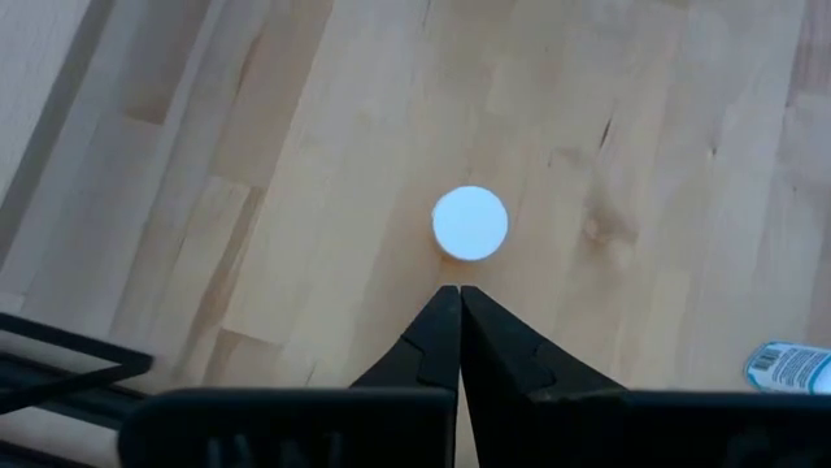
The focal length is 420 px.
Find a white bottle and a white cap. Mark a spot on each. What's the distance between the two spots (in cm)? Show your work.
White bottle: at (786, 369), depth ≈ 28.5 cm
White cap: at (469, 212), depth ≈ 25.3 cm
Difference in the image plane ≈ 24.5 cm
Depth difference = 28.5 − 25.3 = 3.2 cm
Straight-line distance = √(difference in the image plane² + depth difference²) = √(24.5² + 3.2²) = 24.7 cm
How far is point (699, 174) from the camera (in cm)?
33.3
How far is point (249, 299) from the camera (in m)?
0.306
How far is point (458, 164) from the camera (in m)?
0.325
